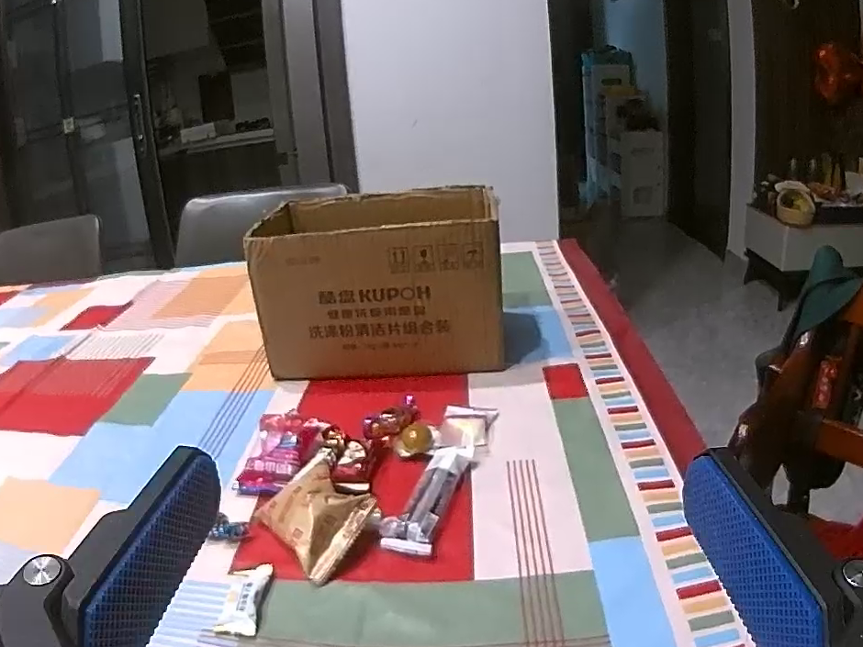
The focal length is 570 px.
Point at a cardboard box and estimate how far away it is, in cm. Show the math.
Pixel: (389, 281)
Opposite edges: (253, 291), (501, 277)
Apparent size = √((501 − 253)² + (291 − 277)²) = 248 px
Physical size ≈ 23.1 cm
Distance from the camera = focal length × physical size / apparent size = 570 × 23.1 / 248 = 53.1 cm
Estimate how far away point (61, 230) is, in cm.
101.4
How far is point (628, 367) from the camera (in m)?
0.53
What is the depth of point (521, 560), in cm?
31.8
